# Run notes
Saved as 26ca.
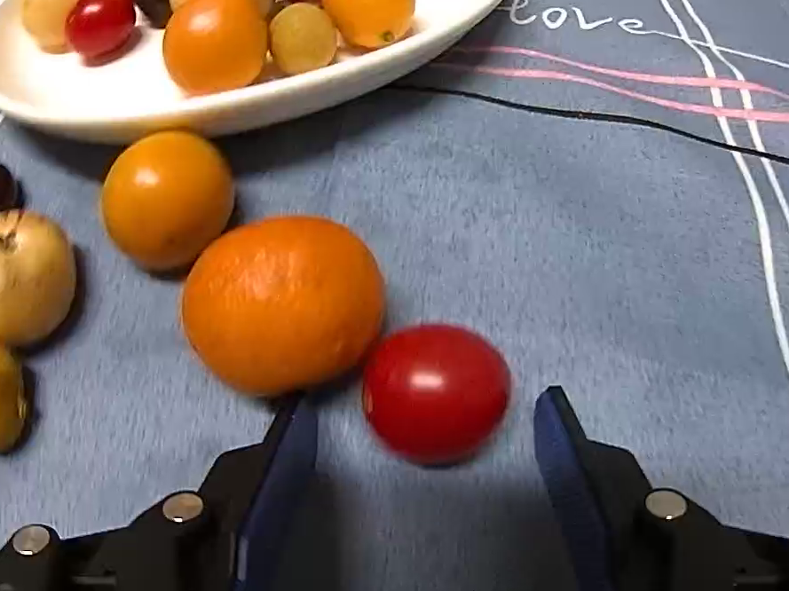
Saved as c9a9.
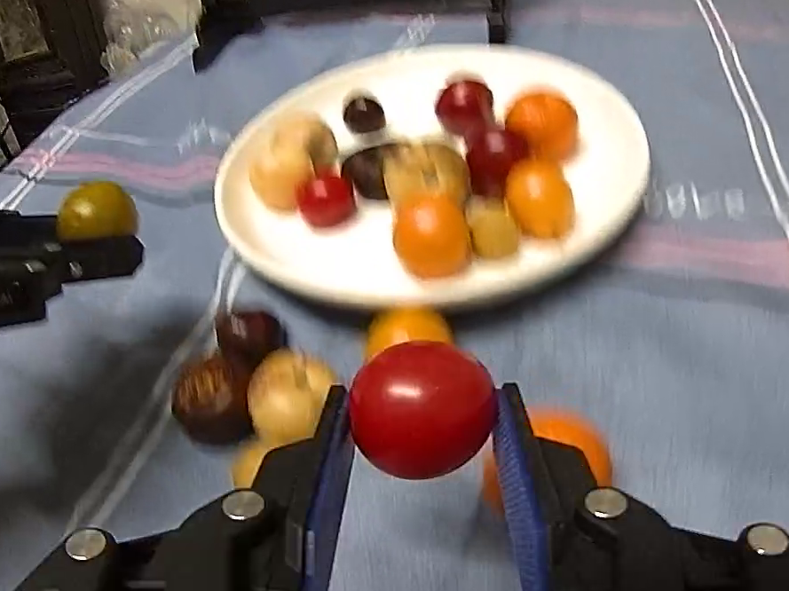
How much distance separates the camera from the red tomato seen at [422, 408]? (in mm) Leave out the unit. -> 105
